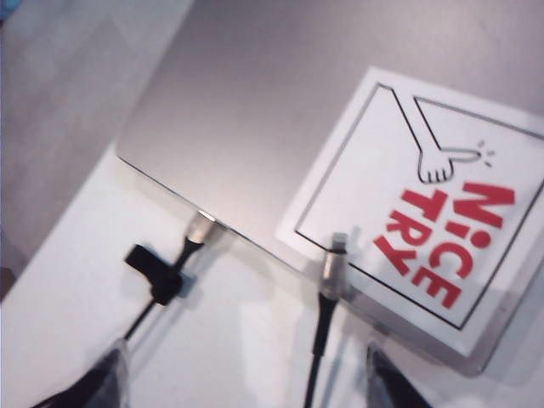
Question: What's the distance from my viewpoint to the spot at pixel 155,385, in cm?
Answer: 20.5 cm.

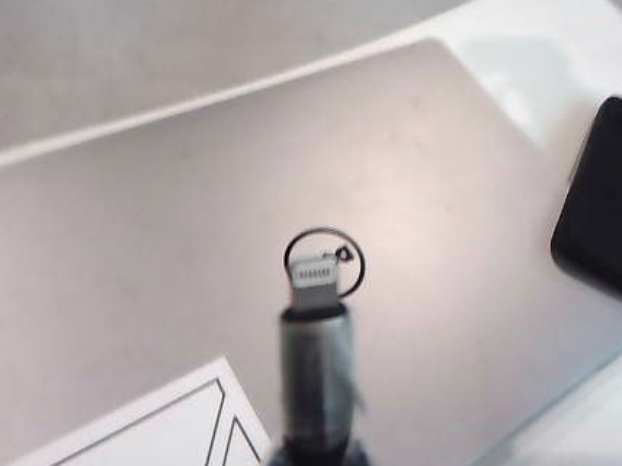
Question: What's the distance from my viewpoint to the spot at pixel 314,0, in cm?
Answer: 148.4 cm.

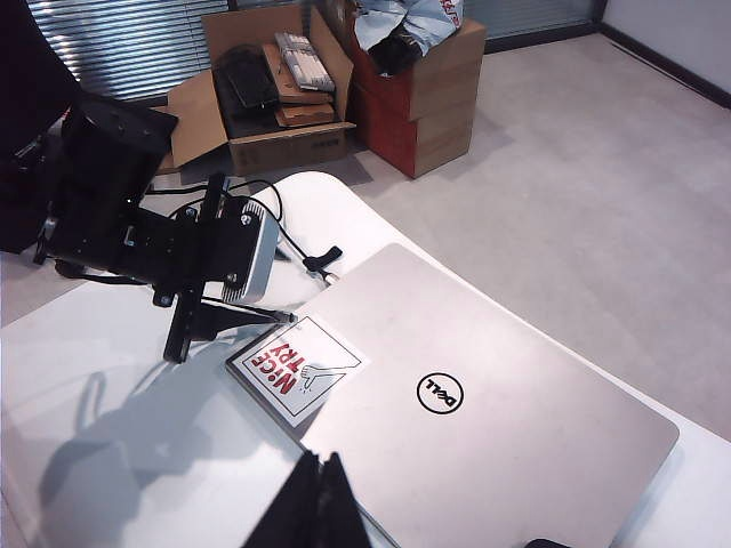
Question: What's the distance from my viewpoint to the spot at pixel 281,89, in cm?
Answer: 187.0 cm.

